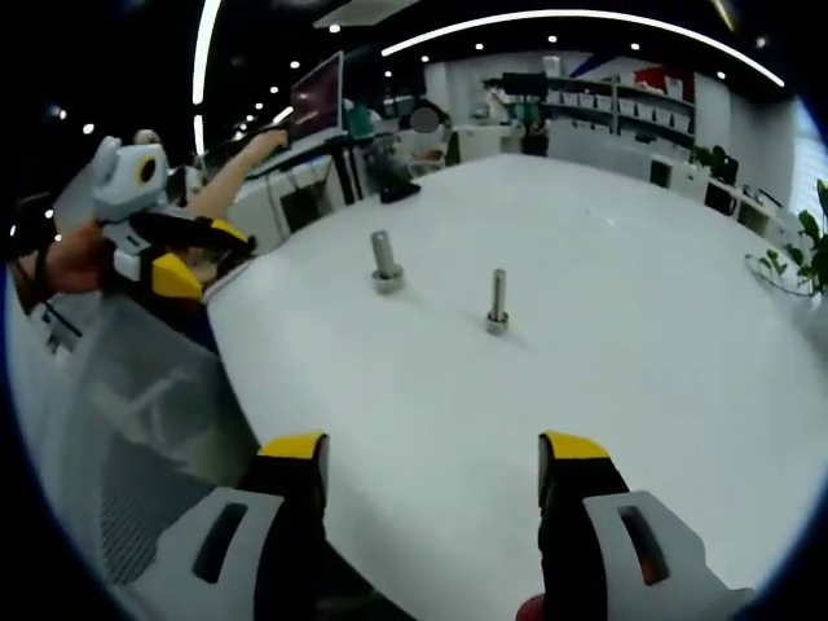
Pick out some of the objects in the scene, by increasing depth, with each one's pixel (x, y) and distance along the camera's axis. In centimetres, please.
1. metal bolt: [497, 321]; 23.2 cm
2. metal bolt: [388, 276]; 30.2 cm
3. computer monitor: [316, 100]; 56.1 cm

